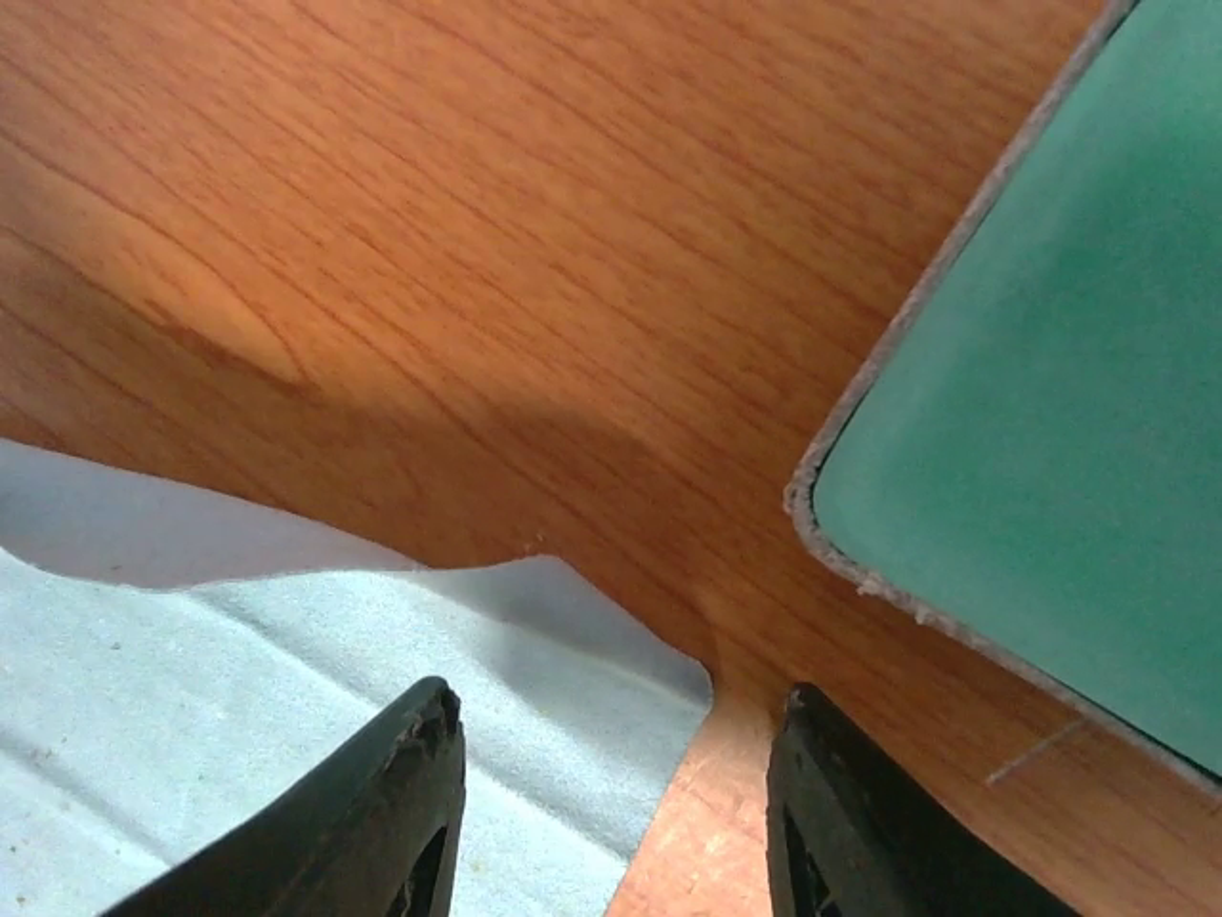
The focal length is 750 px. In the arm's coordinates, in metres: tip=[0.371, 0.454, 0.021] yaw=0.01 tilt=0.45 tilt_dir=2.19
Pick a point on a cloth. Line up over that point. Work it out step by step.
Cloth: at (163, 707)
Where the gripper would land: (635, 688)
Offset right in the picture ~ -0.082 m
Offset up in the picture ~ -0.013 m
Picture right, in the arm's axes = (cos(yaw), sin(yaw)) = (cos(0.01), sin(0.01)) = (1.000, 0.010)
Picture up, in the arm's axes = (-sin(yaw), cos(yaw)) = (-0.010, 1.000)
Move = offset right * picture right + offset up * picture up = -0.082 * (1.000, 0.010) + (-0.013) * (-0.010, 1.000) = (-0.082, -0.014) m
Target = tip + move = (0.371, 0.454) + (-0.082, -0.014) = (0.289, 0.440) m
Distance to move = sqrt((-0.082)**2 + (-0.014)**2) = 0.083 m
Lined up already (within 0.02 m)? 0.083 >= 0.02, so no
